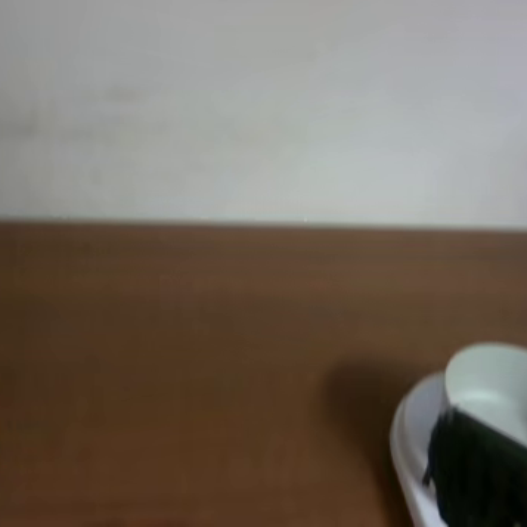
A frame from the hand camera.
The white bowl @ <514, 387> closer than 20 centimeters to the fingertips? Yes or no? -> No
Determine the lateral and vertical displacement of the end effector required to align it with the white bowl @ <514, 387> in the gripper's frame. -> Right by 24.1 centimeters and down by 18.6 centimeters
